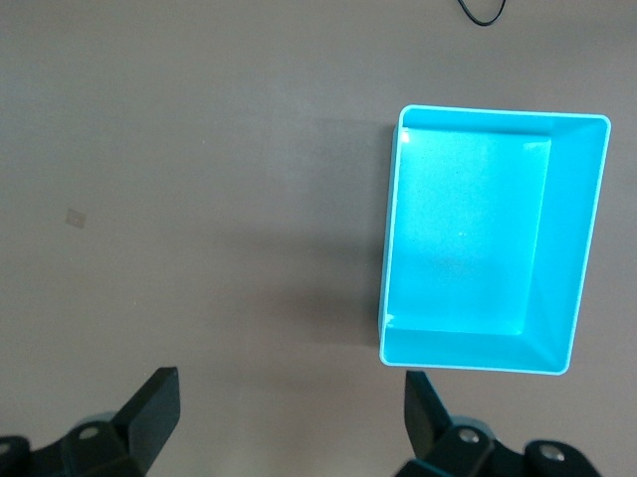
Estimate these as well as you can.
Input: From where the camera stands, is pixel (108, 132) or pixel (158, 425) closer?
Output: pixel (158, 425)
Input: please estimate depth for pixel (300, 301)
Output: 583 millimetres
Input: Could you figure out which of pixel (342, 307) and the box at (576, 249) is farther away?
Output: pixel (342, 307)
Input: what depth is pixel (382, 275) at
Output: 551 millimetres
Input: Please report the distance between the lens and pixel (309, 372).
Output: 602 millimetres
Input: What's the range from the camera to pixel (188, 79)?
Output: 534 millimetres
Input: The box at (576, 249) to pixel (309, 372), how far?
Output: 409 millimetres
